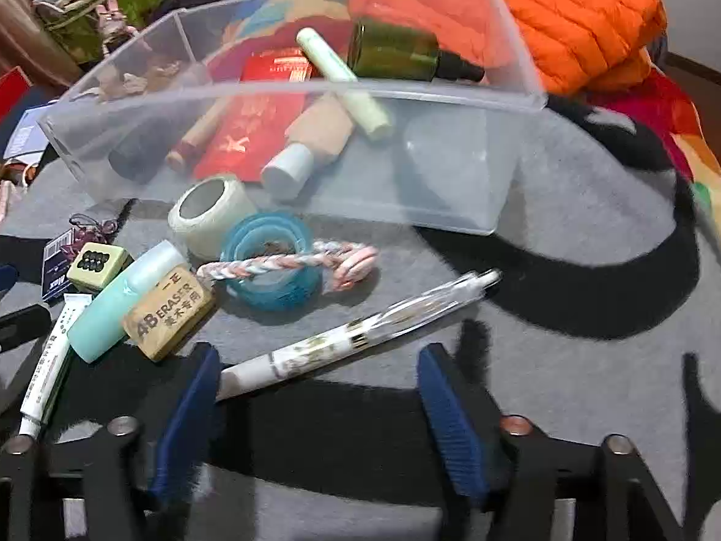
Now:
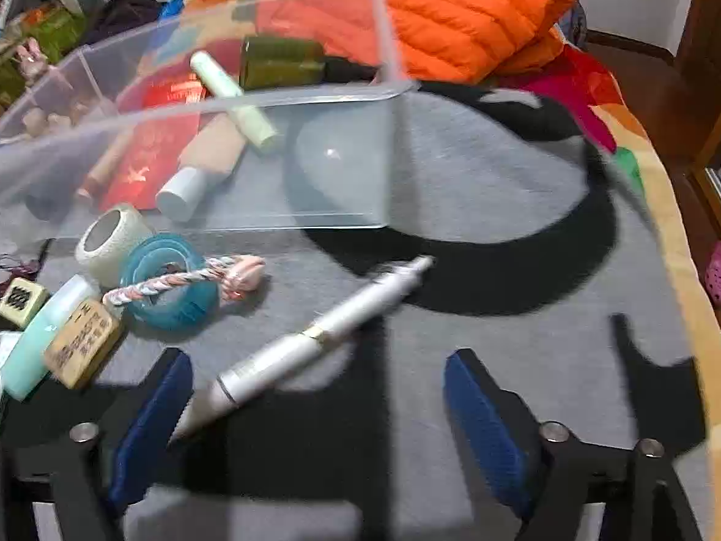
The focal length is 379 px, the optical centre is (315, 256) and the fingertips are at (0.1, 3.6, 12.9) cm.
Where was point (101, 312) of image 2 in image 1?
[193, 283]
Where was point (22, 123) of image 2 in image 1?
[98, 79]
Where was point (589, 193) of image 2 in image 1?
[676, 228]
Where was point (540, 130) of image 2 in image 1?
[643, 160]
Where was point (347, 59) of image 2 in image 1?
[459, 57]
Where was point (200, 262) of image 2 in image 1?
[309, 245]
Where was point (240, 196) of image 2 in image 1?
[347, 182]
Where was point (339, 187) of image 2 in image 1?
[450, 187]
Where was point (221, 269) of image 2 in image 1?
[334, 256]
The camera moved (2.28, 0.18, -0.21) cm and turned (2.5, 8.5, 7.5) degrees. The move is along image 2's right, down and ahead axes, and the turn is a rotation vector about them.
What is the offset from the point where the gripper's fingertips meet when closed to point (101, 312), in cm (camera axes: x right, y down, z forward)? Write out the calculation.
In image 1: (193, 283)
Lens distortion: too large to triangulate
Depth by eye ≈ 14.9 cm
Right of the camera ≈ -9.6 cm
Down from the camera ≈ 2.5 cm
From the fingertips = (right, down, depth) − fingertips = (-9.6, 2.5, 14.9) − (0.1, 3.6, 12.9) = (-9.7, -1.1, 2.0) cm
Would closing now pinch that exact spot? no
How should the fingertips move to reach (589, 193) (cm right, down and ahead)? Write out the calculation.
In image 1: (676, 228)
Lens distortion: too large to triangulate
Depth by eye ≈ 16.2 cm
Right of the camera ≈ 14.7 cm
Down from the camera ≈ -3.4 cm
From the fingertips = (right, down, depth) − fingertips = (14.7, -3.4, 16.2) − (0.1, 3.6, 12.9) = (14.6, -7.0, 3.3) cm
Would closing now pinch that exact spot? no
